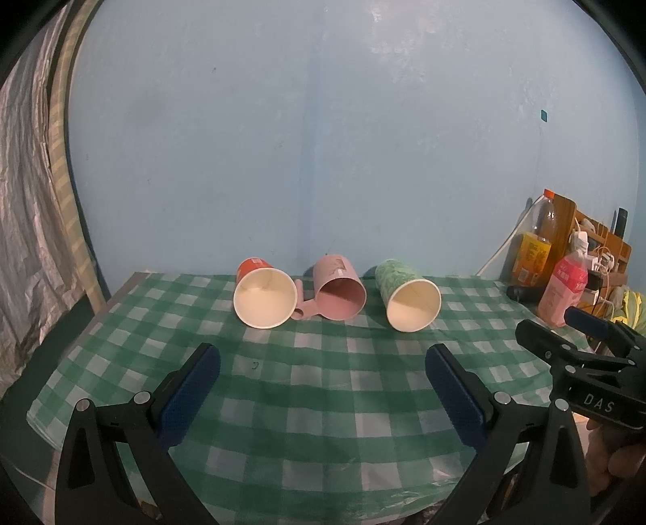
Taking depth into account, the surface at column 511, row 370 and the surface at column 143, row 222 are 69.7 cm apart.
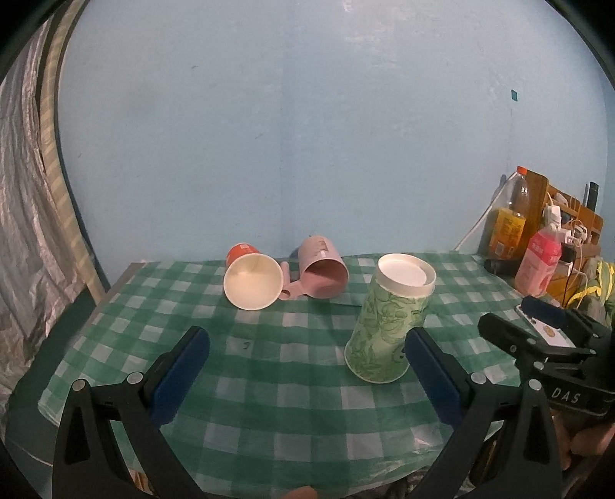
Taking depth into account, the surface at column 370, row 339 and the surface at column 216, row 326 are 20.8 cm apart.
